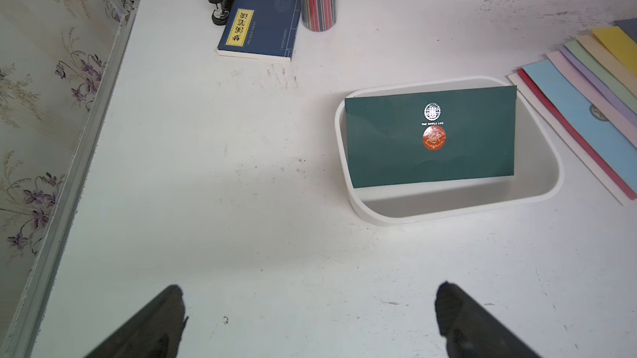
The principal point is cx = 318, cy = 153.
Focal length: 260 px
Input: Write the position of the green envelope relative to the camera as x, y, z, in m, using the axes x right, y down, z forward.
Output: (0.151, -0.019, 0.305)
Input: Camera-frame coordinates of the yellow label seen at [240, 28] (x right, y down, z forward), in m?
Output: (-0.136, -0.209, 0.460)
